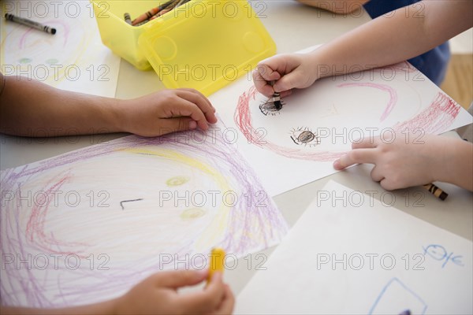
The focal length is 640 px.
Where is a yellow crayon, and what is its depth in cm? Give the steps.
Position in the image: (216, 261)
Edges: (208, 282), (220, 248)
Size in pixels = √((220 - 208)² + (282 - 248)²) = 36 px
True size ≈ 3.5 cm
Depth = focal length × true size / size in pixels = 640 × 3.5 / 36 = 62.2 cm
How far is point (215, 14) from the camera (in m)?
0.886
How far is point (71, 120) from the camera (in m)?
0.816
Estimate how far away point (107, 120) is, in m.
0.813
